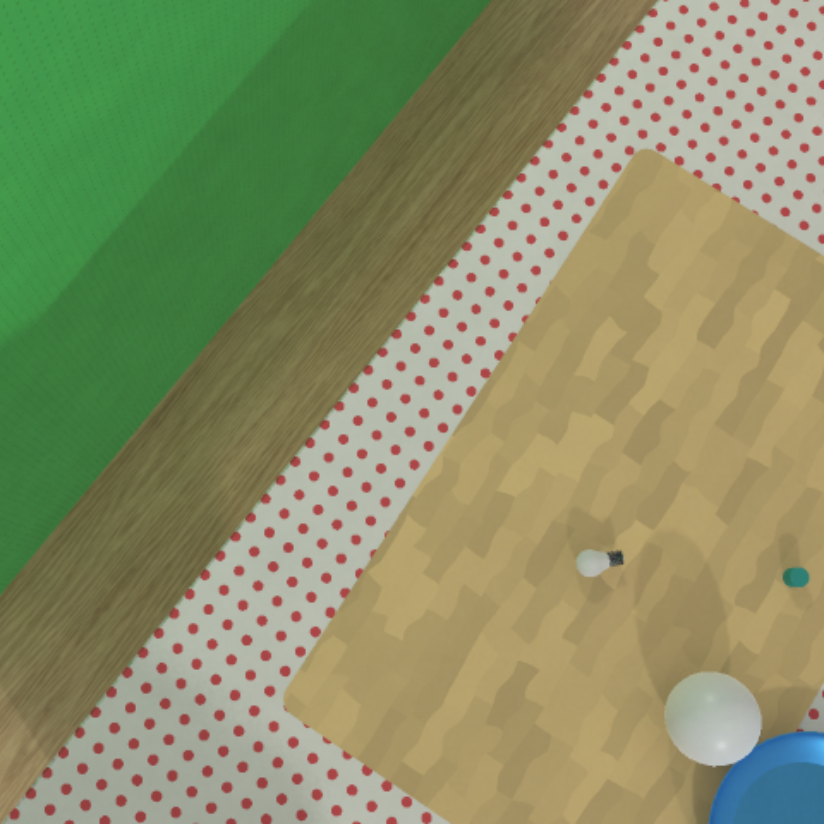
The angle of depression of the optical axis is 78°.
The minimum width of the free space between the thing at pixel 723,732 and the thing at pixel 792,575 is 9.2 centimeters.
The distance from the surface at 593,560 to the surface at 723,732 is 15.0 centimeters.
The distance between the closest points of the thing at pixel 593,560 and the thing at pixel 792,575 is 12.7 centimeters.
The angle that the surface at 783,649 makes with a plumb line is 90°.
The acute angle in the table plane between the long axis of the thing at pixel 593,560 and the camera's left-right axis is 12°.
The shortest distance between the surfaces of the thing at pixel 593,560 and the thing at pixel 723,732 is 9.3 centimeters.
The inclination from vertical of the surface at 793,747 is 62°.
